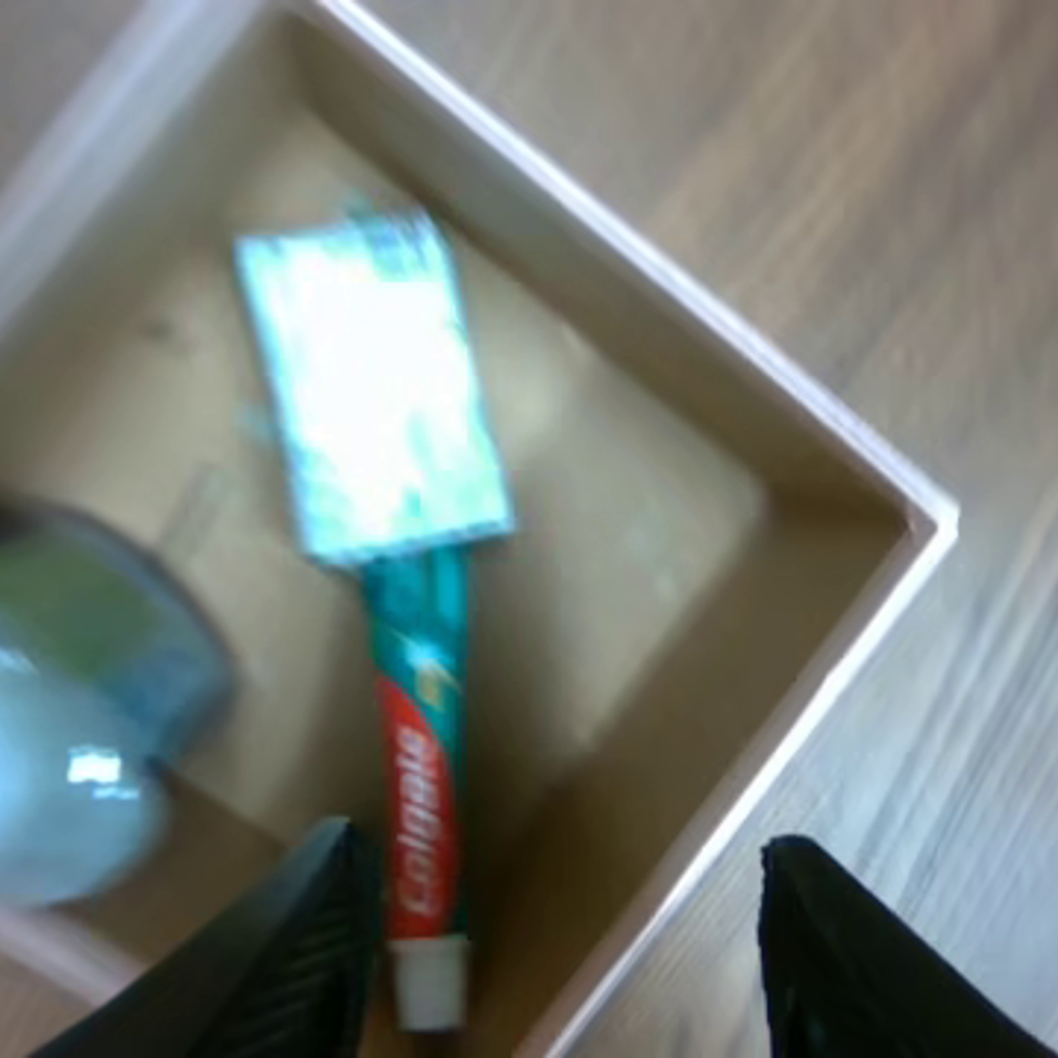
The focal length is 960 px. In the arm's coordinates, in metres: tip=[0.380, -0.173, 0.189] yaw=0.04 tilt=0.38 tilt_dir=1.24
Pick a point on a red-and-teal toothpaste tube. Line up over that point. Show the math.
Red-and-teal toothpaste tube: pixel (415, 586)
Spot straight below the gripper: (467, 577)
Error right in the image ~ -0.015 m
Error up in the image ~ -0.001 m
Image right, in the arm's axes = (cos(yaw), sin(yaw)) = (cos(0.04), sin(0.04)) = (0.999, 0.040)
Image up, in the arm's axes = (-sin(yaw), cos(yaw)) = (-0.040, 0.999)
Move = error right * image right + error up * image up = -0.015 * (0.999, 0.040) + (-0.001) * (-0.040, 0.999) = (-0.015, -0.002) m
Target = tip + move = (0.380, -0.173) + (-0.015, -0.002) = (0.365, -0.175) m
Length of the move = sqrt((-0.015)**2 + (-0.002)**2) = 0.015 m
Lined up before moving (within 0.02 m)? 0.015 < 0.02, so yes
